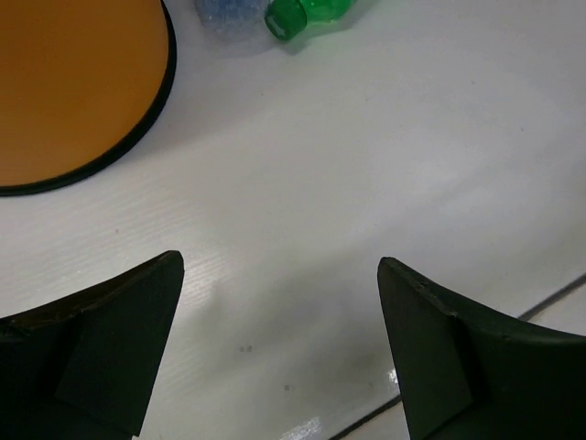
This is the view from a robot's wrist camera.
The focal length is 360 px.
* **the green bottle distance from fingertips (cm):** 21.2
